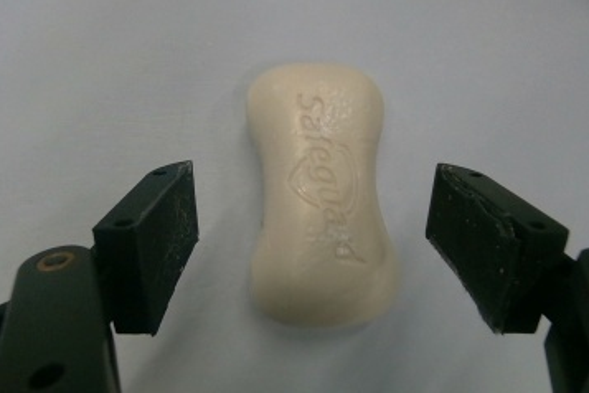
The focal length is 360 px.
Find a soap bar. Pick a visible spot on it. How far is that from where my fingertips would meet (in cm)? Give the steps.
Where the fingertips would meet: pixel (306, 179), depth ≈ 10.8 cm
Soap bar: pixel (325, 268), depth ≈ 11.2 cm
Forward = object depth - fingertip depth = 11.2 - 10.8 = 0.4 cm
Right of the fingertips ≈ 0.6 cm
Down from the fingertips ≈ 2.7 cm
Straight-line distance = √(forward² + right² + down²) = √(0.4² + 0.6² + 2.7²) = 2.8 cm
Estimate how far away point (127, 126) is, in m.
0.144
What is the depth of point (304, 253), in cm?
11.3
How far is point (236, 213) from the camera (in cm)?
14.3
